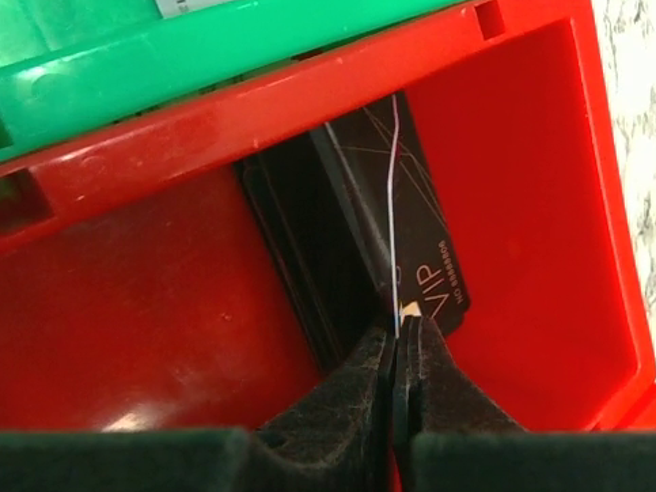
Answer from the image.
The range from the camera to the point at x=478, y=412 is 0.081 m.
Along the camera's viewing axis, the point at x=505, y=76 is 0.148 m out.
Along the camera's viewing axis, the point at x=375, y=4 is 0.104 m out.
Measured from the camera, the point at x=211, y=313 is 0.175 m away.
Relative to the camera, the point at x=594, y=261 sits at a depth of 0.152 m.
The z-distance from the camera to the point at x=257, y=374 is 0.184 m.
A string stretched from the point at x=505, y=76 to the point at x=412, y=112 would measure 0.041 m.
